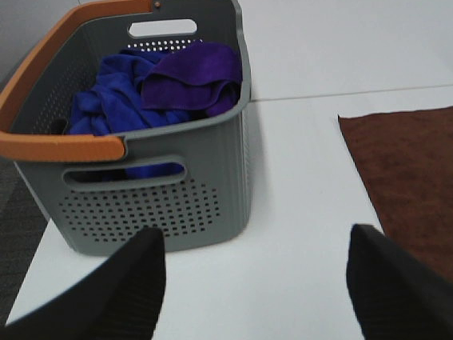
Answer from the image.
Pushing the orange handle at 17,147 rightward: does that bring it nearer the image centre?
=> yes
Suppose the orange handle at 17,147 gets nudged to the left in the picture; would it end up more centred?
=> no
